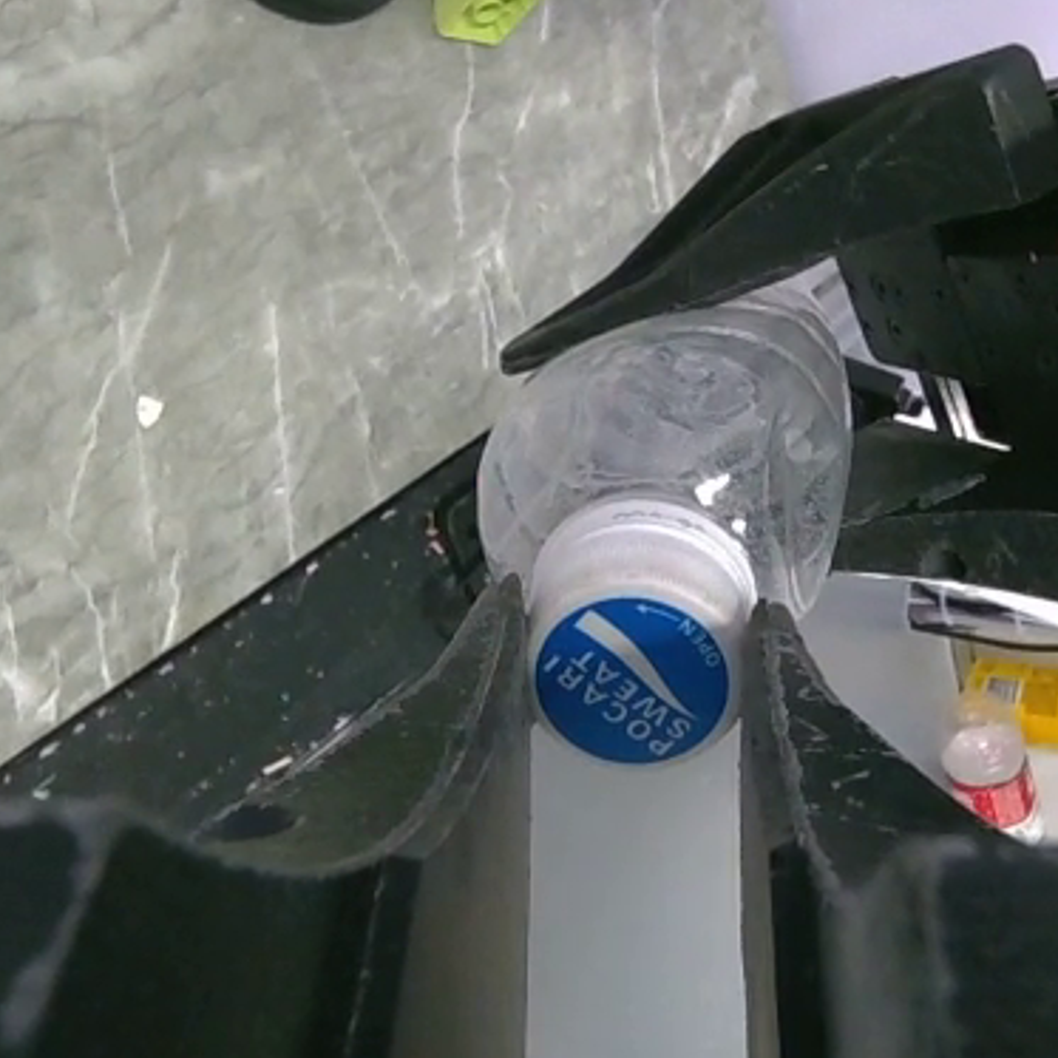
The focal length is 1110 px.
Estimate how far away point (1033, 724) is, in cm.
84.9
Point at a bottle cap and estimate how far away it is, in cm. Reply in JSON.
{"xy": [642, 582], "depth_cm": 14.0}
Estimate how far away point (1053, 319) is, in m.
0.182
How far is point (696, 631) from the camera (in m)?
0.140
